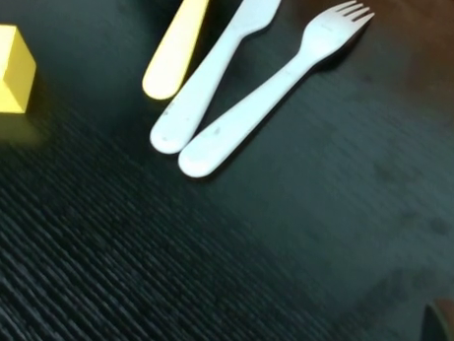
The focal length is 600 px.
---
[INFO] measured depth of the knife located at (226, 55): 0.366 meters
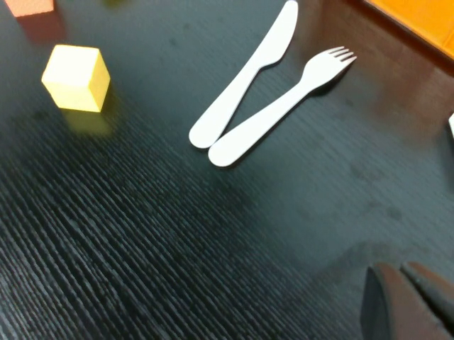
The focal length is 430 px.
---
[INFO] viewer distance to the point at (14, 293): 0.290 meters
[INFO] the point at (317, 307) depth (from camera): 0.286 meters
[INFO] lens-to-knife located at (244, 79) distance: 0.363 meters
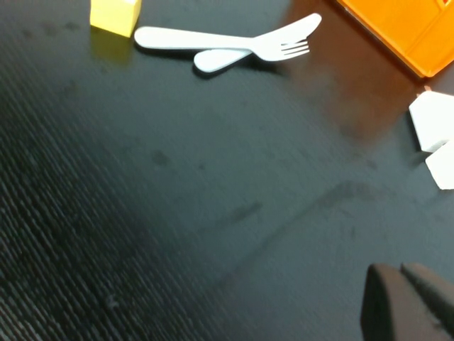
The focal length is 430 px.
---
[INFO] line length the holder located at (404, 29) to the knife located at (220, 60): 0.212 meters
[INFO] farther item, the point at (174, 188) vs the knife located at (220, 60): The knife located at (220, 60)
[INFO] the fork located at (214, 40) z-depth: 0.398 meters
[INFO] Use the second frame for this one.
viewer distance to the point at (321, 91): 0.361 meters
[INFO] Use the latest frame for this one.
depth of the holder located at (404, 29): 0.461 meters
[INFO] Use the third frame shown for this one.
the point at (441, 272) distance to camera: 0.351 meters
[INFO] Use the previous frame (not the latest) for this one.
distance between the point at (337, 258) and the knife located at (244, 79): 0.165 meters
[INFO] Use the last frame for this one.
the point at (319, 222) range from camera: 0.340 meters
